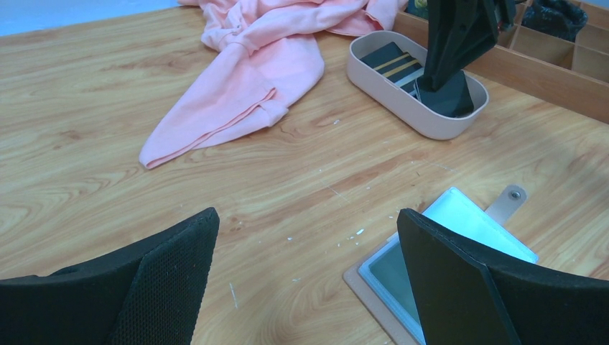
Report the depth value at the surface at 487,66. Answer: 46.2cm.
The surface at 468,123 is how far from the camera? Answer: 36.7cm.
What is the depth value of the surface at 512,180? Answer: 36.2cm.
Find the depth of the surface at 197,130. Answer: 36.0cm.
